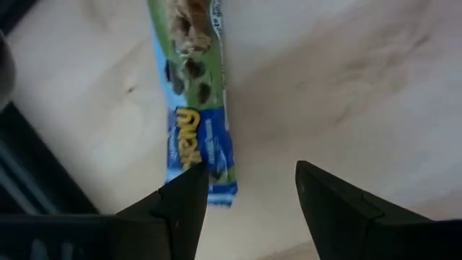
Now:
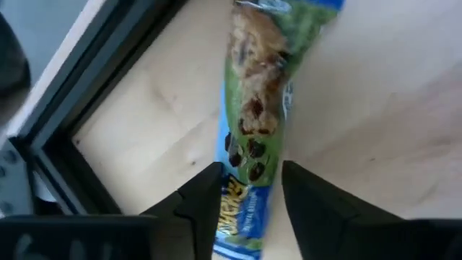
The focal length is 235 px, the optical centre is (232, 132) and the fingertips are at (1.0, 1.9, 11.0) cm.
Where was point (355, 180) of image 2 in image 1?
[286, 104]
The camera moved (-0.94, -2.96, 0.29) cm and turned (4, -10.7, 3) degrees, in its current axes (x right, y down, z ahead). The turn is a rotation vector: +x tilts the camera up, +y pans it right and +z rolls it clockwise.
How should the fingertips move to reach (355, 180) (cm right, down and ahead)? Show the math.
In image 1: (286, 104)
Lens distortion: small
Without the rotation = (286, 104) rotated by (-4, 10.7, -3) degrees = (333, 115)
Disparity in y = 115 − 180 = -65 px
Pixels from centre = 115 − 132 = -17 px
Depth = (focal length × move down − pixels from centre × move ahead) / disparity = (235 × (-2.96) − (-17) × 0.29) / (-65) = (-695.6 − (-4.93)) / (-65) = -690.67 / (-65) = 10.6 cm
Right of the camera = (x − centre x) × depth / focal length = (355 − 232) × 10.6 / 235 = 5.5 cm
Down from the camera = (y − centre y) × depth / focal length = (180 − 132) × 10.6 / 235 = 2.2 cm
Offset = (right, down, depth) − fingertips = (5.5, 2.2, 10.6) − (1.0, 1.9, 11.0) = (4.5, 0.3, -0.4) cm
Between the fingers? maybe
